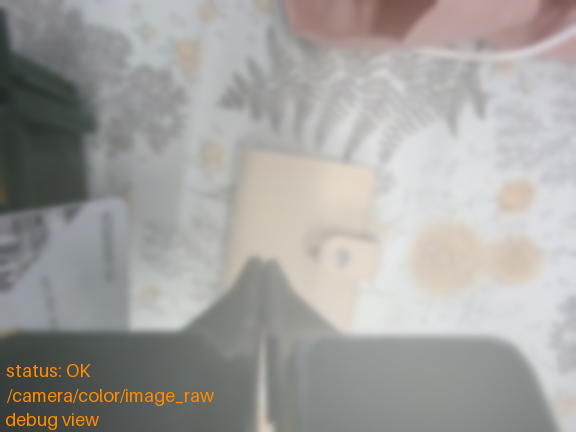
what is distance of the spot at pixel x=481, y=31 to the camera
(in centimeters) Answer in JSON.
{"answer_cm": 18.1}
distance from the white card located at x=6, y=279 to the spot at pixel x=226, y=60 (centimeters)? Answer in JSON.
{"answer_cm": 17.2}
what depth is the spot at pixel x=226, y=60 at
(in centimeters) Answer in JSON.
{"answer_cm": 22.2}
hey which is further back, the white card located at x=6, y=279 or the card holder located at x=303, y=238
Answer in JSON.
{"answer": "card holder"}
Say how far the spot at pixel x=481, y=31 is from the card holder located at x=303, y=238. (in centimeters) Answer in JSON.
{"answer_cm": 12.9}
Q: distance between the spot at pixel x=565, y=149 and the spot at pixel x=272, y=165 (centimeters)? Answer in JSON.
{"answer_cm": 17.5}
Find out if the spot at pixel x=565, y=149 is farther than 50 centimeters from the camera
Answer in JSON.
{"answer": false}
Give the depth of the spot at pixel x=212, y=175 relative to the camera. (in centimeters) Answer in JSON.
{"answer_cm": 22.7}
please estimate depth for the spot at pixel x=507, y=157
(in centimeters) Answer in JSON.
{"answer_cm": 23.7}
